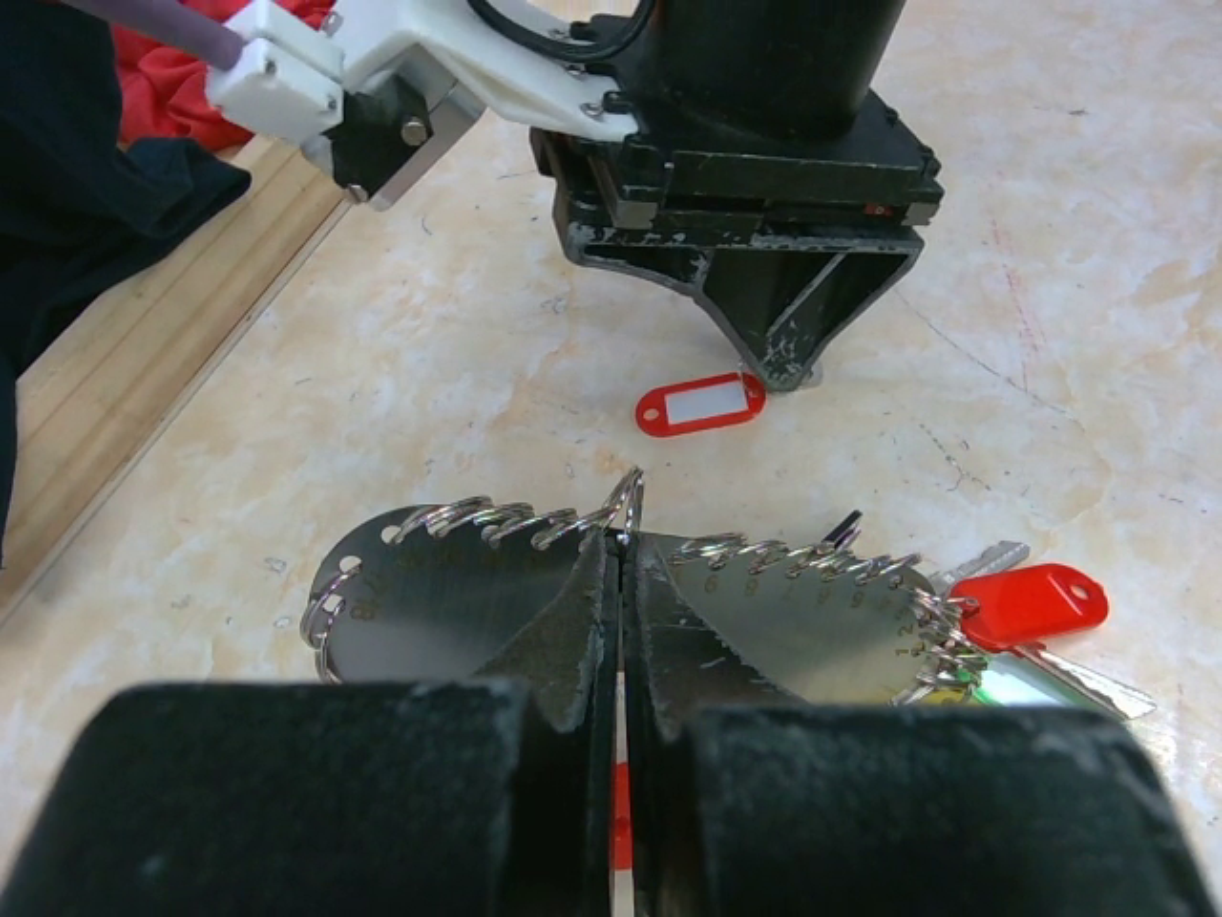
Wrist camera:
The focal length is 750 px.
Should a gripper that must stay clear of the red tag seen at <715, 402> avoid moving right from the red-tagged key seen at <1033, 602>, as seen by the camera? no
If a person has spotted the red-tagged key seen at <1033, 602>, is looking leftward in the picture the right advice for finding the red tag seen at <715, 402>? yes
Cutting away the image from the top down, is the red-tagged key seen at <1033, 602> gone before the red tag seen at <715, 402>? no
